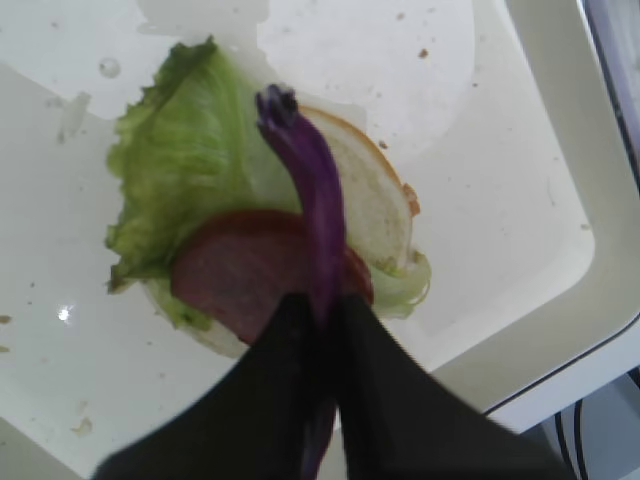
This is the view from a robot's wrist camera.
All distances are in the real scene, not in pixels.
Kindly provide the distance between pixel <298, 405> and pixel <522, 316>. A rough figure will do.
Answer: About 6 in, straight-line.
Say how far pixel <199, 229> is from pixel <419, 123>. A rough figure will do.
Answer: approx 3 in
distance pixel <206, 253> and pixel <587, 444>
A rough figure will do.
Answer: The distance is about 17 in.
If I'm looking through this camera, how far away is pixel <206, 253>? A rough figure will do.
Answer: Around 5 in.
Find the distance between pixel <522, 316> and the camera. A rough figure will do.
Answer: That's 8 in.
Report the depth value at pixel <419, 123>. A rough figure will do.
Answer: The camera is 7 in from pixel <419, 123>.
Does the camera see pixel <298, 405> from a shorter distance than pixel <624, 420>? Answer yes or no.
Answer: yes
